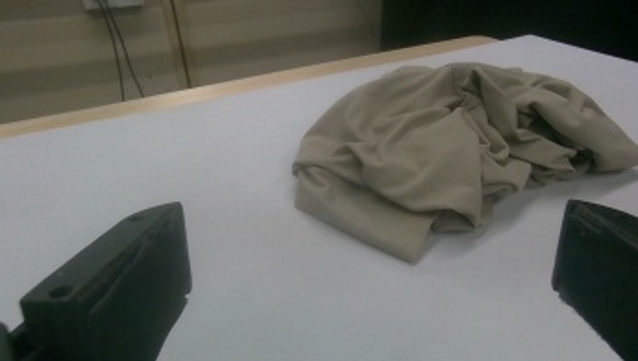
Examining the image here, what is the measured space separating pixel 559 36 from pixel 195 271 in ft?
4.242

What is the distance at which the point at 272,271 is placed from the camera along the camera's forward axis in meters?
0.231

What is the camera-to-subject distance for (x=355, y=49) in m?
1.918

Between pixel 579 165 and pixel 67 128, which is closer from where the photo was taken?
pixel 579 165

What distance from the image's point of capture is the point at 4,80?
1.205m

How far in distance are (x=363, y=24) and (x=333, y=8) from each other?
19.5cm

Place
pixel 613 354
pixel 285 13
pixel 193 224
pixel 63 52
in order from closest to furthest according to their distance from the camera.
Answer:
1. pixel 613 354
2. pixel 193 224
3. pixel 63 52
4. pixel 285 13

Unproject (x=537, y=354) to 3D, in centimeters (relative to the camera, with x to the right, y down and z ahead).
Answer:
(10.3, 8.2, 18.3)

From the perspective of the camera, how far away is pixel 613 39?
1022mm

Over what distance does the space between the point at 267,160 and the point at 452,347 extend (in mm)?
201

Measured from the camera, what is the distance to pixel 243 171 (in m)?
0.317

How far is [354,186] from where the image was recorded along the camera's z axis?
276mm

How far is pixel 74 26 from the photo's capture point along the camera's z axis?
124.3 cm

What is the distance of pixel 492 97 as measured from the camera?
281 mm

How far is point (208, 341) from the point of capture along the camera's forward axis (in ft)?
0.638

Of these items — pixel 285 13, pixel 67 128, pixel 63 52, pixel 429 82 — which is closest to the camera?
pixel 429 82

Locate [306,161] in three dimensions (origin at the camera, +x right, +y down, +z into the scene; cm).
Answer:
(-0.9, -1.3, 28.2)

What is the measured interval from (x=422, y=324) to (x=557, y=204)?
15.0cm

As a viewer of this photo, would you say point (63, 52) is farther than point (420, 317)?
Yes

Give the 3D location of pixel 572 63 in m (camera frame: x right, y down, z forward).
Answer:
(0.336, -0.155, 0.524)

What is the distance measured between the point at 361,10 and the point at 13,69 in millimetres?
1337

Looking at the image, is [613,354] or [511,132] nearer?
[613,354]

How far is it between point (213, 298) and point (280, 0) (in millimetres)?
1585
